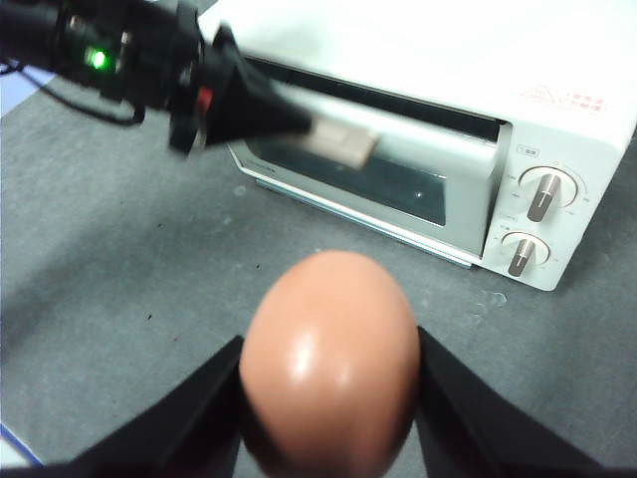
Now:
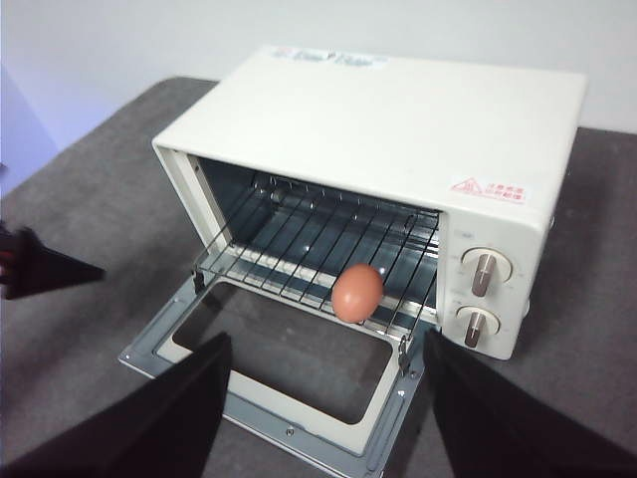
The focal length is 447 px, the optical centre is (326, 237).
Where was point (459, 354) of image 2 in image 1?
on the gripper
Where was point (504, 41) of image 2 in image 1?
out of view
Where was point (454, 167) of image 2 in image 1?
[523, 73]
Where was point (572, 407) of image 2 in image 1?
[613, 344]
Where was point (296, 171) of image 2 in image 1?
[340, 72]
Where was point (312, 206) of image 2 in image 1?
hidden
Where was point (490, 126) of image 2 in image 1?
[568, 27]
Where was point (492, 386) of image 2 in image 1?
on the gripper
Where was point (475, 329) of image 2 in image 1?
[522, 256]
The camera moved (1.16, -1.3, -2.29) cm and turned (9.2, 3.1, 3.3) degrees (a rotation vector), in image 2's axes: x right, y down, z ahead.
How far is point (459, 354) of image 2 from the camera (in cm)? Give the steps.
In image 1: it moves with the camera, so can't triangulate
Estimated depth ≈ 10.5 cm
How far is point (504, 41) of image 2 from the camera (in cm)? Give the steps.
In image 1: out of view, so can't triangulate
Estimated depth ≈ 64.1 cm
